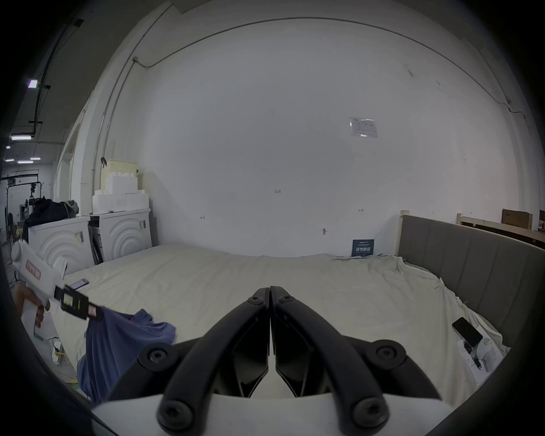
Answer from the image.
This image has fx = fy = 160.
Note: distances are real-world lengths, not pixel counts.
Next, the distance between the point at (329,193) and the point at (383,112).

Roughly 85.6 cm in a straight line.

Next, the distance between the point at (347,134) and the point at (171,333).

Roughly 145.9 cm in a straight line.

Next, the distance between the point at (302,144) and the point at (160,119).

Roughly 158.8 cm in a straight line.

